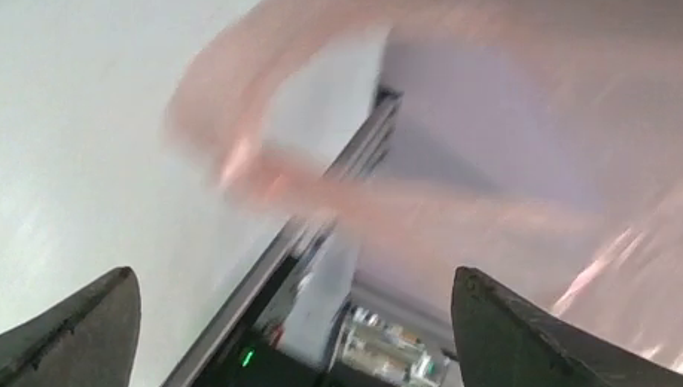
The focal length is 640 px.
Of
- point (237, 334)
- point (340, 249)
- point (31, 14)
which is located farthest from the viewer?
point (340, 249)

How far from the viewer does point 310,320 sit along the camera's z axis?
0.655 metres

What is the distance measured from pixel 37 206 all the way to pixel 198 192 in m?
0.111

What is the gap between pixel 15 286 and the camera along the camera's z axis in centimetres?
20.0

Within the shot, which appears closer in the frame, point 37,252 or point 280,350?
point 37,252

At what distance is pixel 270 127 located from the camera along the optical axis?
1.163 feet

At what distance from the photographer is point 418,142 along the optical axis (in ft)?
2.200

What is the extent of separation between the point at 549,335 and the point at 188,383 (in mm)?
325

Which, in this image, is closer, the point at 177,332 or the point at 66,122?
the point at 66,122

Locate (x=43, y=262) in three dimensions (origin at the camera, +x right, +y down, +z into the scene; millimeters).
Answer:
(-101, 24, 210)

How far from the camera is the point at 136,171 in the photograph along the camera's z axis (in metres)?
0.241

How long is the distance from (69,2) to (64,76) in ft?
0.072

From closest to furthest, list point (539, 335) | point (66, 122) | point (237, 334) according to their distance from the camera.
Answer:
point (539, 335)
point (66, 122)
point (237, 334)

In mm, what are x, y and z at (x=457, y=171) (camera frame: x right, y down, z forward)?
(118, -22, 671)

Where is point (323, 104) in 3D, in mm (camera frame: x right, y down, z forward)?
(-13, -60, 436)

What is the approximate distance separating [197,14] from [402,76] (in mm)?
413

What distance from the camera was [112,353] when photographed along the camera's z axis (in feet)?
0.405

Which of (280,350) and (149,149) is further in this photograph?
(280,350)

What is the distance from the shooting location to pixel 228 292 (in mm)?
405

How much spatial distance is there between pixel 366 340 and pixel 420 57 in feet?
1.195

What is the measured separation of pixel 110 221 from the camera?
0.238 m

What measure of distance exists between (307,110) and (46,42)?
0.796 feet

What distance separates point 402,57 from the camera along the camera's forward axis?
616 mm
